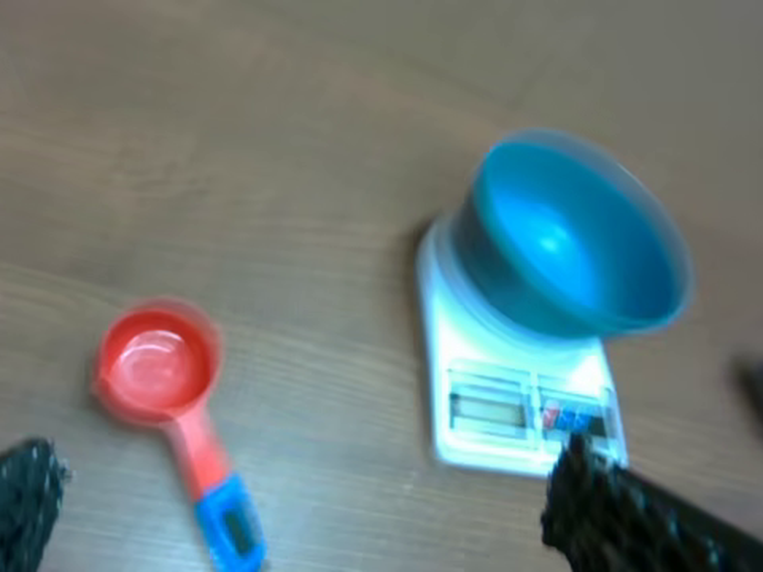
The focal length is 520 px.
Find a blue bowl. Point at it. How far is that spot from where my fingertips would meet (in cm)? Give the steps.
Where the fingertips would meet: at (308, 470), depth ≈ 9.5 cm
Blue bowl: at (568, 240), depth ≈ 43.8 cm
Forward = object depth - fingertip depth = 43.8 - 9.5 = 34.3 cm
Right of the fingertips ≈ 21.8 cm
Down from the fingertips ≈ -7.4 cm
Total distance = √(forward² + right² + down²) = √(34.3² + 21.8² + (-7.4)²) = 41.3 cm
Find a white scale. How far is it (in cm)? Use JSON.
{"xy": [522, 382], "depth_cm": 37.1}
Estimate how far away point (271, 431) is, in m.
0.311
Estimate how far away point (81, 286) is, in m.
0.320
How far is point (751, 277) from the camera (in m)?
0.615
